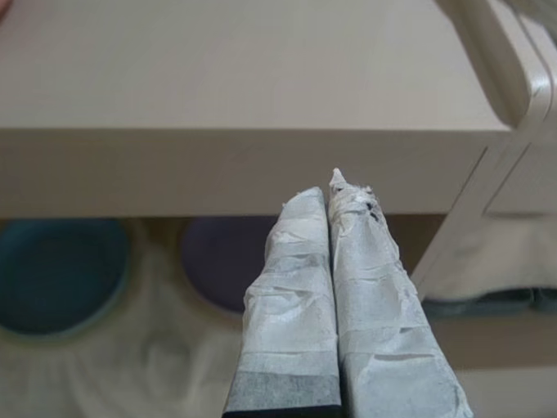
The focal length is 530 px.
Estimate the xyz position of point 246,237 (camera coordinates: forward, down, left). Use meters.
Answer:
(0.728, 0.041, 0.043)

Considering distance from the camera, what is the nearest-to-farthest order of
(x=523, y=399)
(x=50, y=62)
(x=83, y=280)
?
(x=50, y=62), (x=83, y=280), (x=523, y=399)

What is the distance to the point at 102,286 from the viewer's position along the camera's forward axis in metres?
0.669

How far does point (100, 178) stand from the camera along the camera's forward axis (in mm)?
325

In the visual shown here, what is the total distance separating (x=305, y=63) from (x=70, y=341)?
47.7 centimetres

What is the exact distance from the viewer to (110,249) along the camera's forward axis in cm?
69.6

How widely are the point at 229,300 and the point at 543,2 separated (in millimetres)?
466

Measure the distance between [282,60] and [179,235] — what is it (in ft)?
1.388

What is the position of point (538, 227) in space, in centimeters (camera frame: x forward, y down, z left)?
(59.3, 2.2, -29.8)

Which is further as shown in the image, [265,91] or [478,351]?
[478,351]

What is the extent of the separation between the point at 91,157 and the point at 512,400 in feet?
2.863

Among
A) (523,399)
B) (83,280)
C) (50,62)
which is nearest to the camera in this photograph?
(50,62)

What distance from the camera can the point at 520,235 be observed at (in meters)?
0.606

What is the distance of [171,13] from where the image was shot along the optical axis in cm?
35.8

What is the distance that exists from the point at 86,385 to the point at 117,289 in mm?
131

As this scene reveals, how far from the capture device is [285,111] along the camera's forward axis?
0.312 metres

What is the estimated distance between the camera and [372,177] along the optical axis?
1.135 feet

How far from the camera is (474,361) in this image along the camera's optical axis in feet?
2.524

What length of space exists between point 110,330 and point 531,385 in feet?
2.190

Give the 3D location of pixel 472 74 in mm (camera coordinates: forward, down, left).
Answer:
(350, -89, -129)

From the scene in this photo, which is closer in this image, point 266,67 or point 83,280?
point 266,67

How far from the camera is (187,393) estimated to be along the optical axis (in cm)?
68.3
